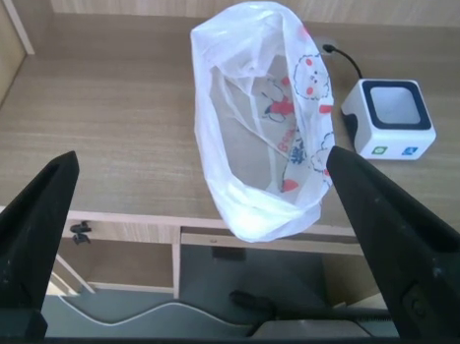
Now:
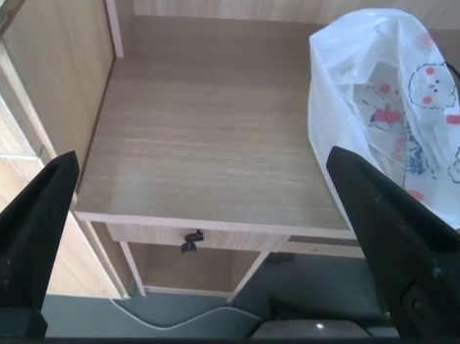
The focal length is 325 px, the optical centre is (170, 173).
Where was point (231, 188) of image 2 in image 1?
[113, 179]
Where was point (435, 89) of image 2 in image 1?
[315, 80]
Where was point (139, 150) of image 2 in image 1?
[30, 144]
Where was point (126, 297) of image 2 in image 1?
[73, 293]
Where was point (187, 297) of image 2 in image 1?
[136, 293]
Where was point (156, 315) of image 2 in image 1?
[103, 311]
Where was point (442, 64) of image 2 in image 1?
[317, 55]
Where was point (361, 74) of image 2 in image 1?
[260, 66]
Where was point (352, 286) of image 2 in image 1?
[301, 281]
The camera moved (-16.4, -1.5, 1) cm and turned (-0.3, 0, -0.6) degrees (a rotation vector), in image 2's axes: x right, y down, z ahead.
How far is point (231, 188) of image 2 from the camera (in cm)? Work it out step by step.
In image 1: (113, 179)
Lens distortion: small
With the camera's turn undone = (113, 179) rotated by (0.3, 0, 0.6) degrees = (113, 177)
Parallax in x = 113 - 231 = -118 px
Pixels from centre = 113 - 170 = -57 px
Depth = (focal length × move right - pixels from centre × move ahead) / parallax = (325 × (-16.4) - (-57) × 1) / (-118) = (-5330 - (-57)) / (-118) = -5273 / (-118) = 44.7 cm
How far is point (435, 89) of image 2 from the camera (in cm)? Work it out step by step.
In image 1: (315, 80)
Lens distortion: too large to triangulate
Depth by eye ≈ 45.1 cm
